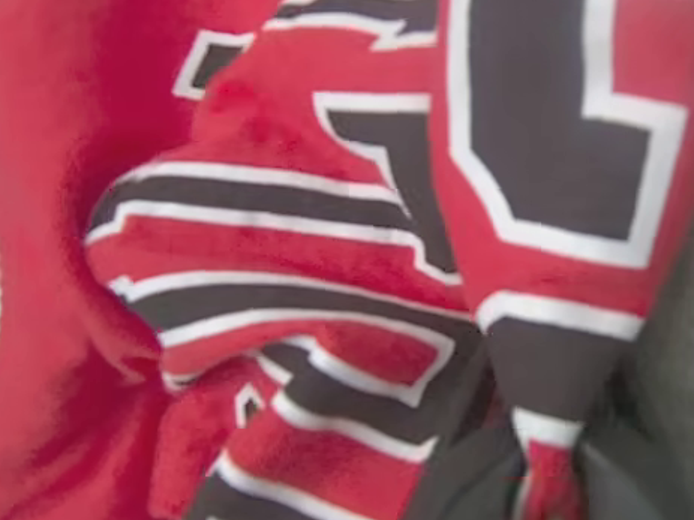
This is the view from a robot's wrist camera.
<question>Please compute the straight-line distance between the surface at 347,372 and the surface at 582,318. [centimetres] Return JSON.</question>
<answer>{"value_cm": 4}</answer>
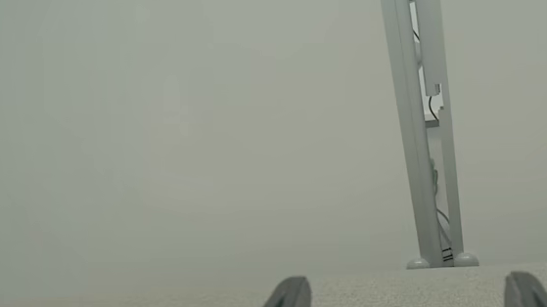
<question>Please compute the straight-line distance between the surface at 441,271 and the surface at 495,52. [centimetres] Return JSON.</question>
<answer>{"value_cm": 33}</answer>
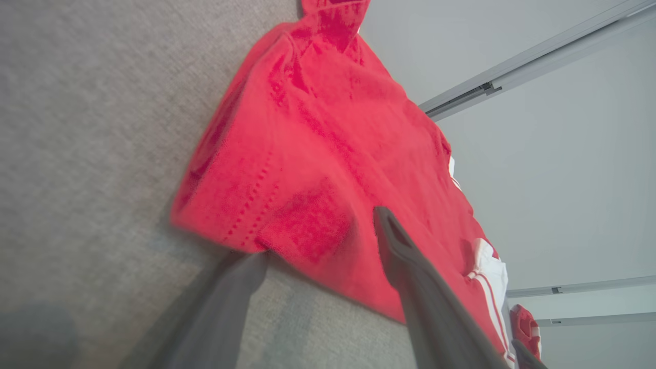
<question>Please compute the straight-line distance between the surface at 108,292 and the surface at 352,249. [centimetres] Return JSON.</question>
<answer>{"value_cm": 8}</answer>
